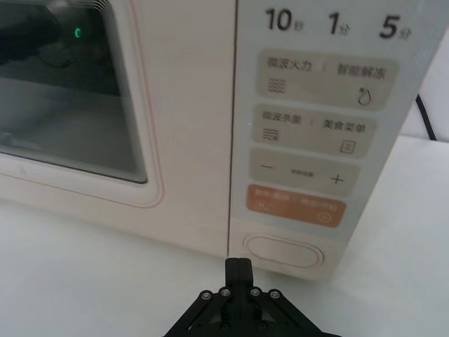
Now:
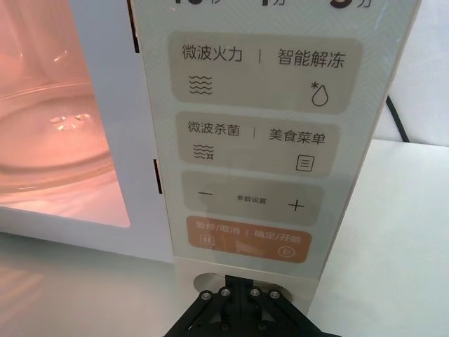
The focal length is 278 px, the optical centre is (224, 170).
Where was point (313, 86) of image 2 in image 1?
[361, 90]
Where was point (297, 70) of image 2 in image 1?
[350, 79]
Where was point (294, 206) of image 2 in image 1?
[335, 179]
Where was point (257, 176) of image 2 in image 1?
[309, 155]
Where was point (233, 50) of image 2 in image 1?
[305, 62]
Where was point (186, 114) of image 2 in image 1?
[262, 106]
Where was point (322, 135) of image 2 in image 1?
[363, 126]
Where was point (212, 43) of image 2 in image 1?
[290, 57]
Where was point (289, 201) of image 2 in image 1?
[332, 176]
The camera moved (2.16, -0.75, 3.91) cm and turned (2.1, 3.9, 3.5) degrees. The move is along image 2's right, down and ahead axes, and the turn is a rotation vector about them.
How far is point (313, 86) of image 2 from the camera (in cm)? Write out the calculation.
Same point in image 1: (361, 90)
Lens distortion: small
With the camera's turn undone = (361, 90) rotated by (-2.1, -3.9, -3.5) degrees = (332, 96)
Shift in x = 332 - 313 = 19 px
Pixels from centre = 332 - 224 = 108 px
Depth = (focal length * move right - pixels from centre * move ahead) / shift = (278 * 2.16 - 108 * 3.91) / 19 = (600.48 - 422.28) / 19 = 178.2 / 19 = 9.4 cm
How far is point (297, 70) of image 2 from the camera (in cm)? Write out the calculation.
Same point in image 1: (350, 79)
Lens distortion: small
With the camera's turn undone = (350, 79) rotated by (-2.1, -3.9, -3.5) degrees = (321, 86)
Shift in x = 321 - 297 = 24 px
Pixels from centre = 321 - 224 = 97 px
Depth = (focal length * move right - pixels from centre * move ahead) / shift = (278 * 2.16 - 97 * 3.91) / 24 = (600.48 - 379.27) / 24 = 221.21 / 24 = 9.2 cm
